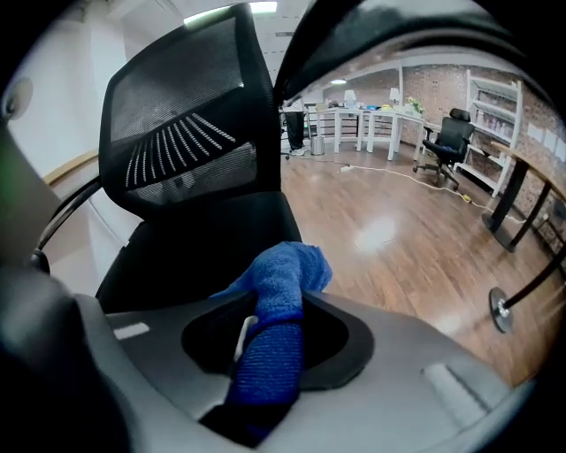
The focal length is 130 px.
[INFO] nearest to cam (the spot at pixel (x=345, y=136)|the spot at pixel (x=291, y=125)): spot at pixel (x=291, y=125)
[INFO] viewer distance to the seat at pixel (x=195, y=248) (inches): 8.9
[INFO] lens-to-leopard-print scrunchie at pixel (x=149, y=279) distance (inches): Not in view
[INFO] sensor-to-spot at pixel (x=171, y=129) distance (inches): 7.8
